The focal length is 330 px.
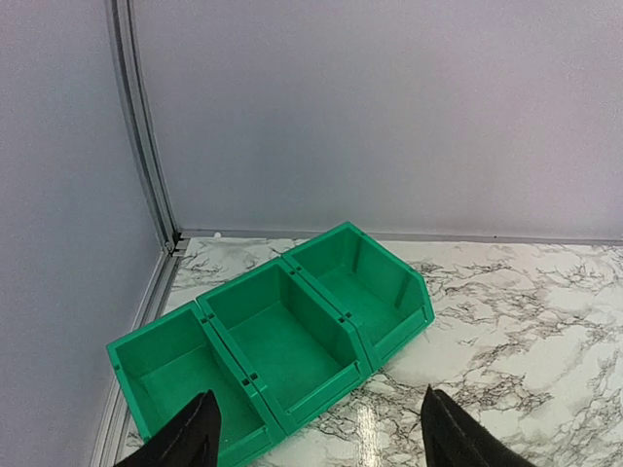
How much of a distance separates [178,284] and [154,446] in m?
0.45

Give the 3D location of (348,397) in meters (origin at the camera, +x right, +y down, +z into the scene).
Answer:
(0.037, 0.185, 0.357)

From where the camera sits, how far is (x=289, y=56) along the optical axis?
0.40m

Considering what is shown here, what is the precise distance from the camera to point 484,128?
46.2 cm

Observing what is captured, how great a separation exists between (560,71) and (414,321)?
463mm

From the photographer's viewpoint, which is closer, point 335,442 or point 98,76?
point 335,442

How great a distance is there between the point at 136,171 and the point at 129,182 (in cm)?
2.8

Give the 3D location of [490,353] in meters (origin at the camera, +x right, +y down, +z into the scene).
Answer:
(0.241, 0.158, 0.398)

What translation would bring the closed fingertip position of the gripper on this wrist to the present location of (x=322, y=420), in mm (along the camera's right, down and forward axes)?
(5, 151, 241)

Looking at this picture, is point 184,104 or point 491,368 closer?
point 491,368

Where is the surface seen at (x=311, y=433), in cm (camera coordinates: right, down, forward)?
(-0.7, 21.4, 32.2)

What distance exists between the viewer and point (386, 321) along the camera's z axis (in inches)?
17.28

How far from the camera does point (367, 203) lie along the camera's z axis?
55.9cm

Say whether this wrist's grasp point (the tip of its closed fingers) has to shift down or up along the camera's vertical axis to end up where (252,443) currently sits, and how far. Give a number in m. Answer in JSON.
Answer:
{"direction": "down", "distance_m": 0.145}

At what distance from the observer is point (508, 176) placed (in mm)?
515

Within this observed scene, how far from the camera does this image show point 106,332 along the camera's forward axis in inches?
15.18

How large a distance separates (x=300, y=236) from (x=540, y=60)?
0.51 meters

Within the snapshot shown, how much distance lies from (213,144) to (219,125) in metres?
0.04

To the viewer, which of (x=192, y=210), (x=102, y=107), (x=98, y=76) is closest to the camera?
(x=98, y=76)

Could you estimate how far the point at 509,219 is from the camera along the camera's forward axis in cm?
57.9

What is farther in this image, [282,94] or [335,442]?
[282,94]

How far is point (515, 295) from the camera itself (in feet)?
1.56

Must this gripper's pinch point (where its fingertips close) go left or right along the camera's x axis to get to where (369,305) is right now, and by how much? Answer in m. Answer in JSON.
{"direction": "right", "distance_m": 0.073}

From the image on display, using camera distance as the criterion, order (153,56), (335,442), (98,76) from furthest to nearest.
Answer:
(153,56) > (98,76) > (335,442)

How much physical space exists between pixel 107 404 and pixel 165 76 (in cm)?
47.0

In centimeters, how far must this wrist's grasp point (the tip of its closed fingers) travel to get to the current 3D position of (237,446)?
24.1

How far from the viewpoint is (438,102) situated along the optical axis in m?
0.44
